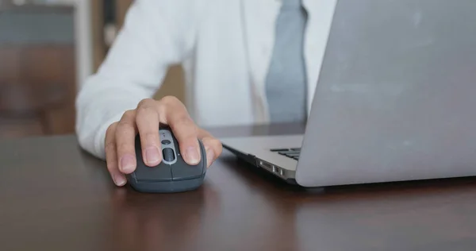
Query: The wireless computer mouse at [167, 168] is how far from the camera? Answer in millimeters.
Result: approximately 690 millimetres
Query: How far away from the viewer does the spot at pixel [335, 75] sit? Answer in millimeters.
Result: approximately 620 millimetres
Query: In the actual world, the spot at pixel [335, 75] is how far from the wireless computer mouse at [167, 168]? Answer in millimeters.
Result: approximately 162 millimetres
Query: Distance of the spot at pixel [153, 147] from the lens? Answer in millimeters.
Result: approximately 696 millimetres
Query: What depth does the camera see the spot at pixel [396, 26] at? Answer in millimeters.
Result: approximately 617 millimetres
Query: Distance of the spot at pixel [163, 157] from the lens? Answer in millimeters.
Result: approximately 699 millimetres
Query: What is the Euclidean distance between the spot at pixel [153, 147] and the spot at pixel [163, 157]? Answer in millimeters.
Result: approximately 12 millimetres
